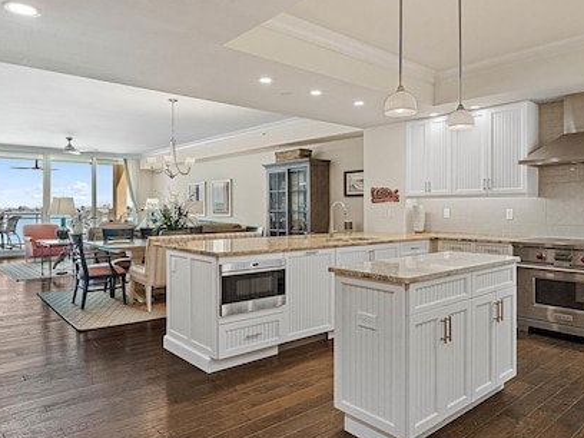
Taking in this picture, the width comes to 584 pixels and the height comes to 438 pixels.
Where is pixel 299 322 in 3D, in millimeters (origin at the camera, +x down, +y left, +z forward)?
(916, -75, 4000)

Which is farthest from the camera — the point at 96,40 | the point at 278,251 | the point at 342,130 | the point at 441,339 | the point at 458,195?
the point at 342,130

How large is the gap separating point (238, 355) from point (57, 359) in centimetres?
151

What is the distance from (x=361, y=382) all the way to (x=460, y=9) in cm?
270

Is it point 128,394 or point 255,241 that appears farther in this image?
point 255,241

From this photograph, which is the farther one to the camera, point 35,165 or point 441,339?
point 35,165

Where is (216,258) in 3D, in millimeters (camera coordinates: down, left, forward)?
(298, 568, 3453)

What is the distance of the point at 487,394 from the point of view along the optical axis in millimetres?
2856

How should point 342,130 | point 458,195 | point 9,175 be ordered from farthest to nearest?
point 9,175 > point 342,130 > point 458,195

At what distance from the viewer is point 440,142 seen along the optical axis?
17.8 ft

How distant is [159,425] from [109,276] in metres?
3.61

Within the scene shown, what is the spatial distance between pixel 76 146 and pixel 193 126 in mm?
4447

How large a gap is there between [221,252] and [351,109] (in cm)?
254

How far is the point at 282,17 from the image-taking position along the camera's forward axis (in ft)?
11.2

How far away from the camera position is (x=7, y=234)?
1134 cm

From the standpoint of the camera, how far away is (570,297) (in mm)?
4136

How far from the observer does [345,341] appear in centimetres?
254

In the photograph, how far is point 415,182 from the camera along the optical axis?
5.69m

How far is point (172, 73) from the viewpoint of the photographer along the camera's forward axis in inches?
151

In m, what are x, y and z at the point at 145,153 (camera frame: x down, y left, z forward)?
(-1.84, 4.12, 12.75)

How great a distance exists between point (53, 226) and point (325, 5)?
9687 millimetres

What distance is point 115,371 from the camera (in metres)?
3.54
